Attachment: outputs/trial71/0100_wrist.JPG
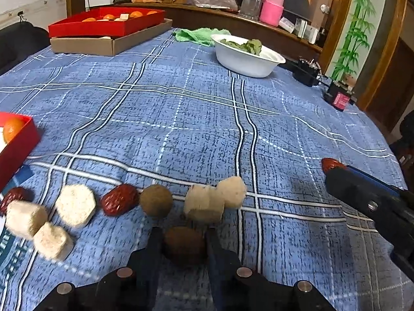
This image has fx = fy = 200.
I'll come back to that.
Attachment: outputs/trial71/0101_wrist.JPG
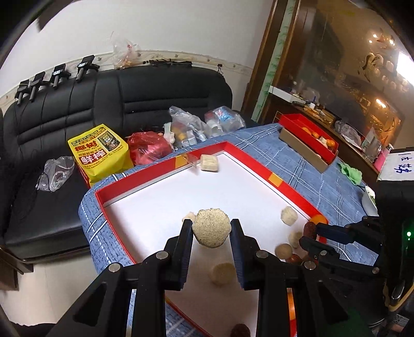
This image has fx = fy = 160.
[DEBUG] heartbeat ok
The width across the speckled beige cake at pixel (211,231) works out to 2.7cm.
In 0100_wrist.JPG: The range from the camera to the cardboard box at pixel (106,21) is 29.0cm.
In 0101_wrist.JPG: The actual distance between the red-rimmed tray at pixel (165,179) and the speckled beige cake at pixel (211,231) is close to 14.2cm.
